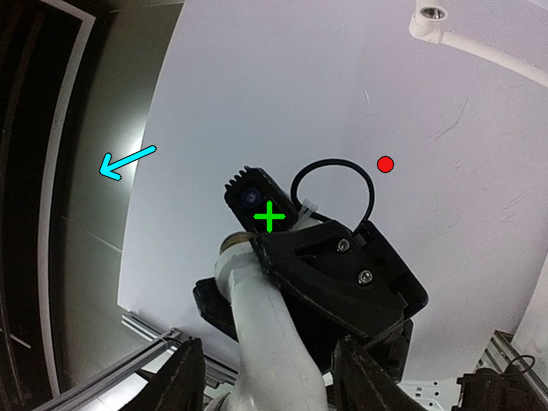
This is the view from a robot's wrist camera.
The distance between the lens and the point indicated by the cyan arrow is 49.3 inches.
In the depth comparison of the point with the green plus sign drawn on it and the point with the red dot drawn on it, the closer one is the point with the green plus sign drawn on it.
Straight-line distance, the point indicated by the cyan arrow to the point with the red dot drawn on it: 48.8 inches.
